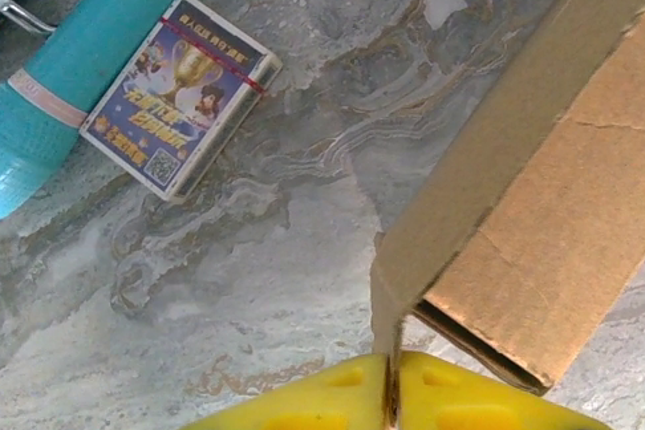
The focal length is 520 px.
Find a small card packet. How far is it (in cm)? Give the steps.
Location: (179, 92)
Opposite edges: (125, 168), (234, 27)
Size in the image = sqrt((234 - 125)**2 + (168 - 27)**2) = 178 px
Physical size ~ 8.7 cm
Depth = focal length * physical size / size in the image = 520 * 8.7 / 178 = 25.4 cm
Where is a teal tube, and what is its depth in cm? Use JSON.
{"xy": [97, 25], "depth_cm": 24.5}
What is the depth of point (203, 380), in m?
0.258
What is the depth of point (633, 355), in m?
0.240
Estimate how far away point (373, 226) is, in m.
0.257
